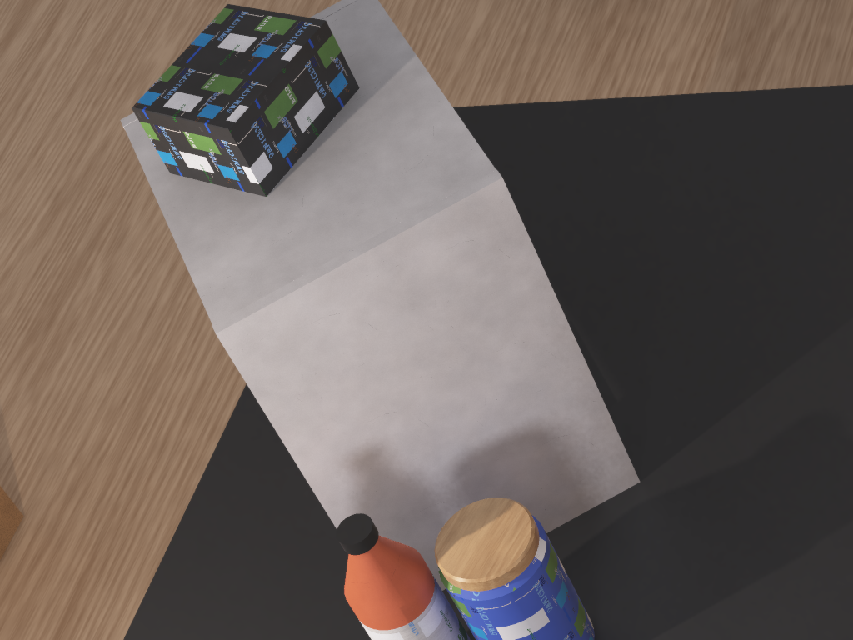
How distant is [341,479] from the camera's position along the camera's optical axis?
66.55 inches

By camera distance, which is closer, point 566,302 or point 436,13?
point 566,302

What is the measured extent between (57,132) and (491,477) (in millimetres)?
2116

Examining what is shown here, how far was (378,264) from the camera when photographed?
62.09 inches

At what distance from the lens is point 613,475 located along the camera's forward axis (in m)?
1.793

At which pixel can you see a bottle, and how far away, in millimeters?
(393,587), 1607 millimeters

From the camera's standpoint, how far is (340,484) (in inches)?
66.65

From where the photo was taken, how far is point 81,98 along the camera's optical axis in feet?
12.253

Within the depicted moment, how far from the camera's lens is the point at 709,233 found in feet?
6.537

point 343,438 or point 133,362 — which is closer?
point 343,438

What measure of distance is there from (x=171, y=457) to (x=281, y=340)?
4.725ft

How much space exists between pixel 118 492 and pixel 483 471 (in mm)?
1339

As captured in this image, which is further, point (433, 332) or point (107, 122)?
point (107, 122)

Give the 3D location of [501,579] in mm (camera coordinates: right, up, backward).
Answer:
(57, -198, -1594)

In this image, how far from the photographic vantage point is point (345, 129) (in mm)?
1683

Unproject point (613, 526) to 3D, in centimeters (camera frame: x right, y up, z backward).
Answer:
(16.0, -17.6, -178.6)

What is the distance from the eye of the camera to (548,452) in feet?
5.747

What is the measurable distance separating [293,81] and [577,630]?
1.612ft
